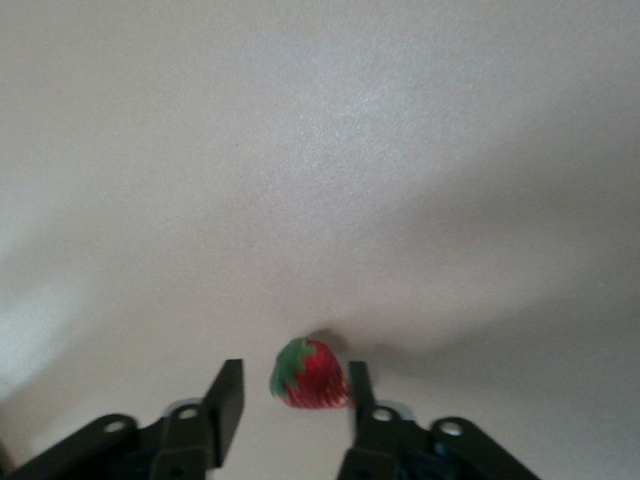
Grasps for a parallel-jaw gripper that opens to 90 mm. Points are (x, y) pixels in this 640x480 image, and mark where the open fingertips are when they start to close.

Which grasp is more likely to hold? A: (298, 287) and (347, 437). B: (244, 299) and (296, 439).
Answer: A

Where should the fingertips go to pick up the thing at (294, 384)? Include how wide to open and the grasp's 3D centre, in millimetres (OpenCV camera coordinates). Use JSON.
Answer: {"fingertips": [[279, 412], [340, 305]], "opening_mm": 72, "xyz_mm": [-7, 59, 188]}

